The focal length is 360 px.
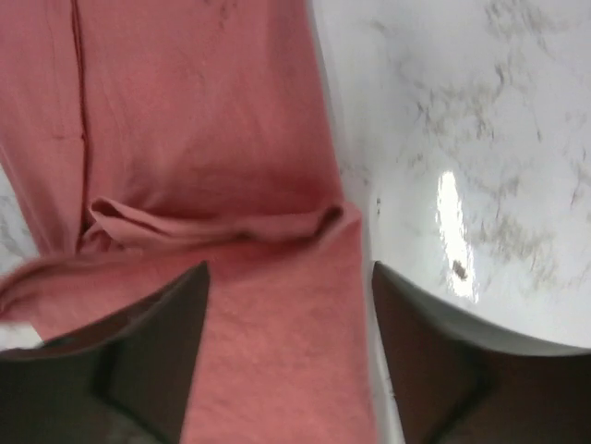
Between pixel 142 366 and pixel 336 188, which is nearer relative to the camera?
pixel 142 366

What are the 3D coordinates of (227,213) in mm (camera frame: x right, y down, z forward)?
(-39, -6, 212)

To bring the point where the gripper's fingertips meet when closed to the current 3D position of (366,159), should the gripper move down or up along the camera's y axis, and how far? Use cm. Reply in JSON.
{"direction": "up", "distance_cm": 5.4}

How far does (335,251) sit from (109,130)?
15.7 centimetres

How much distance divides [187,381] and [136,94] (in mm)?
167

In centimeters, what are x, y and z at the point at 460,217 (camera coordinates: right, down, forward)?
(8.5, -0.3, 18.4)

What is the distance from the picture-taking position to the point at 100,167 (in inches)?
9.09

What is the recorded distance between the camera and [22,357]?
5.8cm

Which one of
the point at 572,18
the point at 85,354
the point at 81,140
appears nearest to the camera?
the point at 85,354

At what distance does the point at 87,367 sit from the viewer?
0.063 m

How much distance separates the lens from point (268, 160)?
0.650 ft

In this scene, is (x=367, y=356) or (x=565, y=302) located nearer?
(x=565, y=302)

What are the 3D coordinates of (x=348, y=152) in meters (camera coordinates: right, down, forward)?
(0.029, -0.037, 0.190)

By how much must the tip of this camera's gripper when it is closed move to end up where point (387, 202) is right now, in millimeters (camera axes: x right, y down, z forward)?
(52, -32, 43)

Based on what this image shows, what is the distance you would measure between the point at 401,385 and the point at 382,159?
11.2 cm

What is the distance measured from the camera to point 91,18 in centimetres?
20.5

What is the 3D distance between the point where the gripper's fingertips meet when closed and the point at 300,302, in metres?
0.069

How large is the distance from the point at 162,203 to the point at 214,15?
109 mm

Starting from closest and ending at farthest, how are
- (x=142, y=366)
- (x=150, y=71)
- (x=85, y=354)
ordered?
1. (x=85, y=354)
2. (x=142, y=366)
3. (x=150, y=71)

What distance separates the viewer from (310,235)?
198 mm

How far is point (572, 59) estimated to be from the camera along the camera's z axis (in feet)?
0.505

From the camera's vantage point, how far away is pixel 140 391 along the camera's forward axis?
0.084 metres

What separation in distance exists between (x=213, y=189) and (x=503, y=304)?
0.564 feet

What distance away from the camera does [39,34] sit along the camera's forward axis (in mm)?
217

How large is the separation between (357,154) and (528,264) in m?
0.103

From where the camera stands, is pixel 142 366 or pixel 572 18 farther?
pixel 572 18

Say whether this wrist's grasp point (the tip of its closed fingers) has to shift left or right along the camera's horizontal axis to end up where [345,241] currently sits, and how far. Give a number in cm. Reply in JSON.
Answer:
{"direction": "right", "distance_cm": 3.0}
